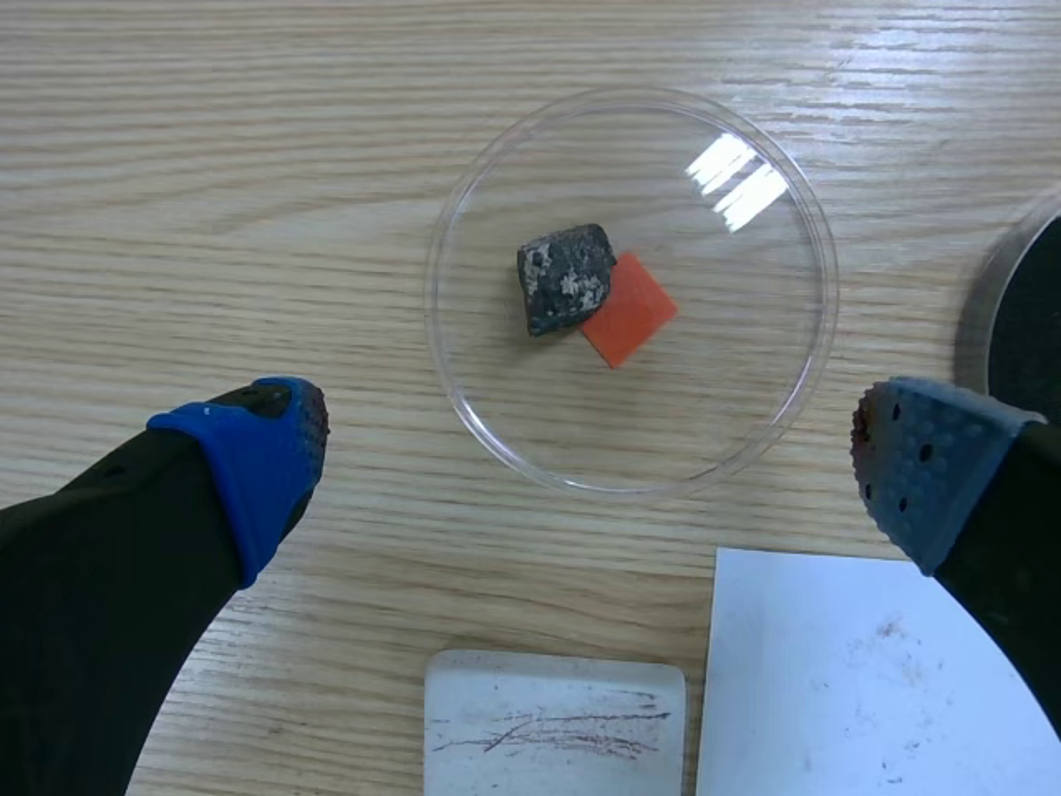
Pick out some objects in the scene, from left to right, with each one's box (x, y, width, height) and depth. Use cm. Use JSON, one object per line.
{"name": "clear petri dish", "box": [426, 90, 411, 411], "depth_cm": 15.4}
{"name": "dark gray rock", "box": [517, 224, 100, 113], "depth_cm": 13.6}
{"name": "red square piece", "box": [582, 252, 96, 116], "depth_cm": 15.6}
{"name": "white paper", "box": [696, 549, 365, 247], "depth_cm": 15.9}

